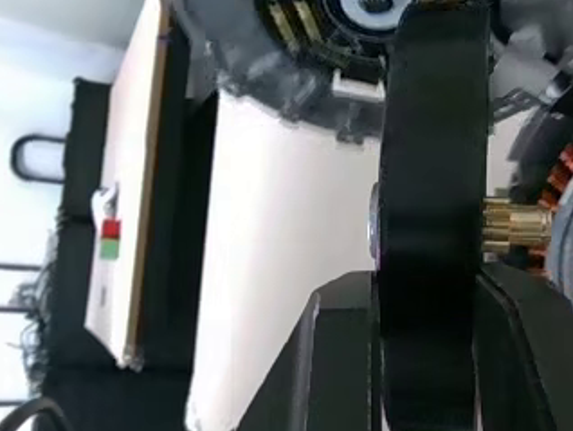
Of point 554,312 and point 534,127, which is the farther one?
point 534,127

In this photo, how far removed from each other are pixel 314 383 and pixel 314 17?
106mm

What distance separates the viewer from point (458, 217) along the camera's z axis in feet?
0.295

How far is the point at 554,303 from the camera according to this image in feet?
0.272

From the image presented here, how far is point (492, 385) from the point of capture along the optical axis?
3.37 inches

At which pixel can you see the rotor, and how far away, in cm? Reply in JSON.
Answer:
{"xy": [433, 233], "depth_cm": 9.1}

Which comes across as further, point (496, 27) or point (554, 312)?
point (496, 27)

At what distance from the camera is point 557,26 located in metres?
0.144

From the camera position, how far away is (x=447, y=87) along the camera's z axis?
0.093 m

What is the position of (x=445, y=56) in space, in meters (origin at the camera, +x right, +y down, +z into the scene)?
(0.022, -0.022, 0.096)

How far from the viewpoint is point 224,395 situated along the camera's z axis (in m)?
0.551

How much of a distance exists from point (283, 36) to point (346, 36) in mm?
14

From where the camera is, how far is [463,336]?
95mm

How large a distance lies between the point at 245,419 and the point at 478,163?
4.3 cm

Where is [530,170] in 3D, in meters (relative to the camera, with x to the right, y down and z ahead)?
(0.062, -0.011, 0.176)

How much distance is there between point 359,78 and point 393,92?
0.080m

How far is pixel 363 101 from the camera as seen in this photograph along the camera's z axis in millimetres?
177
